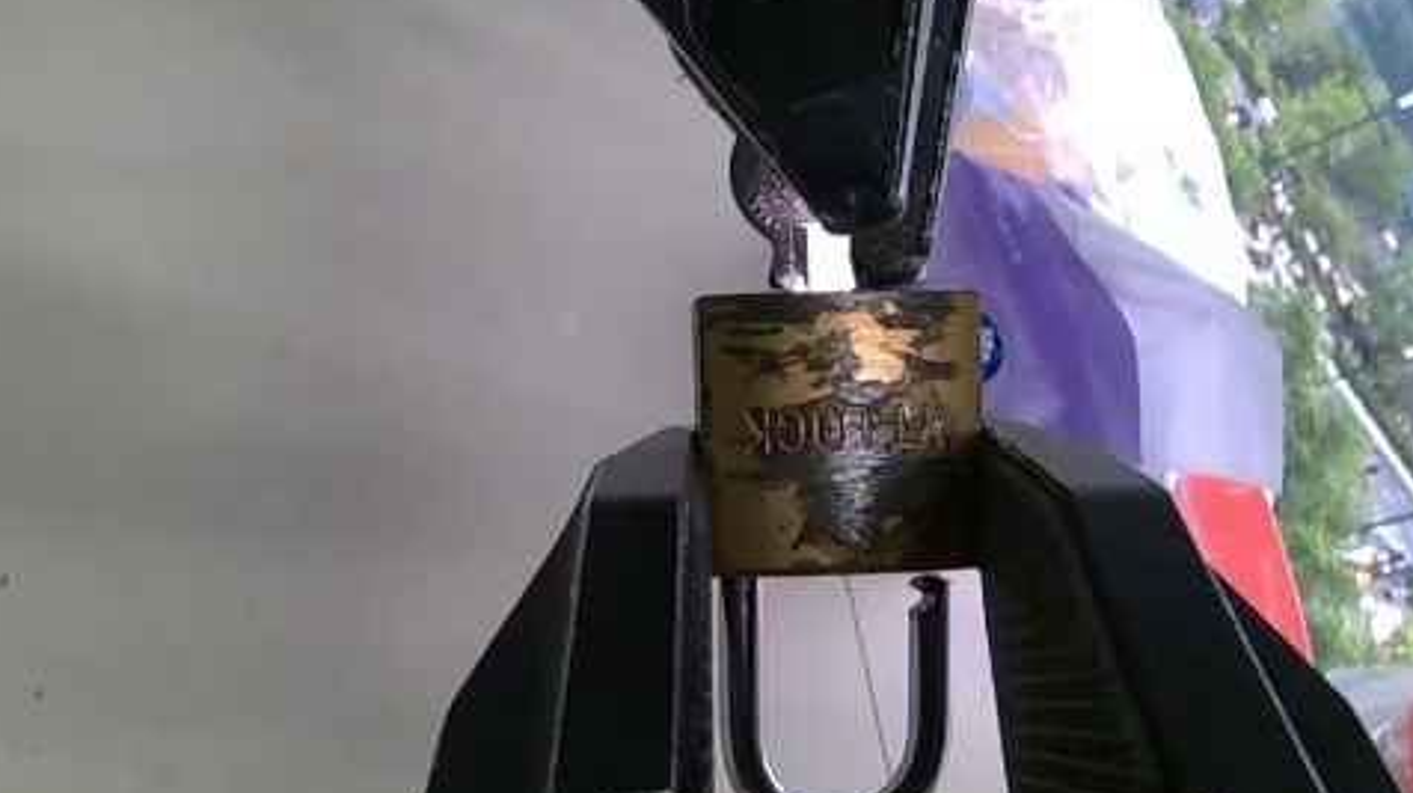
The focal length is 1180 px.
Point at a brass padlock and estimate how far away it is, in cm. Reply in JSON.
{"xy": [835, 432], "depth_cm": 9.6}
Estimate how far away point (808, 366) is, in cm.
9.6
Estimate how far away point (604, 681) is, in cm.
6.6
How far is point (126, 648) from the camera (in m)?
0.164
